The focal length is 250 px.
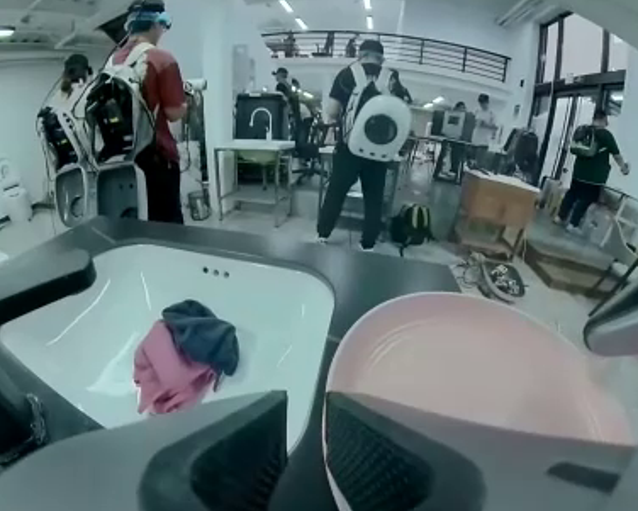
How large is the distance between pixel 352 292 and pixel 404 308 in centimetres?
15.7

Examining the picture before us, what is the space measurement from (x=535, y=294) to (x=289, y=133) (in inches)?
118.86

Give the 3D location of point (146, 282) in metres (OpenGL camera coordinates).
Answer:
(-0.304, -0.046, -0.394)

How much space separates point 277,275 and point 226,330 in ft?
0.38

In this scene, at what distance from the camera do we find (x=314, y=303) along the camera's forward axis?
1.180 ft

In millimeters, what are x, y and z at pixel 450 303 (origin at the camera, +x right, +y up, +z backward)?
(110, -39, -199)

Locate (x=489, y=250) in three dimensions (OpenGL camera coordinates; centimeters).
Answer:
(157.7, 6.0, -214.3)

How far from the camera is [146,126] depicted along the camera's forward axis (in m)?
0.93

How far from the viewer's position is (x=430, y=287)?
361 millimetres

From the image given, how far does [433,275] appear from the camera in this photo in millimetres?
392

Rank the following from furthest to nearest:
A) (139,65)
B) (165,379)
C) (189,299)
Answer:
(139,65)
(189,299)
(165,379)

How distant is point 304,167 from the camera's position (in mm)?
3161

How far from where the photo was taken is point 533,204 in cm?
187.0

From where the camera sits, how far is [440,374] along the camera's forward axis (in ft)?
0.56

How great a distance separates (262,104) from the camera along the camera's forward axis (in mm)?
2532

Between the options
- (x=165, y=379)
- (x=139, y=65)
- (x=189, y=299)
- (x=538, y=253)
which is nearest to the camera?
(x=165, y=379)

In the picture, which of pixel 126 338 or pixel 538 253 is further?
pixel 538 253

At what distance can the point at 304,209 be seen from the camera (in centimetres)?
276.6

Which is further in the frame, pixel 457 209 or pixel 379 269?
pixel 457 209

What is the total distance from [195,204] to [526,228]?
3.25 metres

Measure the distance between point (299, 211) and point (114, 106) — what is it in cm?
206.9

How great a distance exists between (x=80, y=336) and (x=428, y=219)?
2459mm
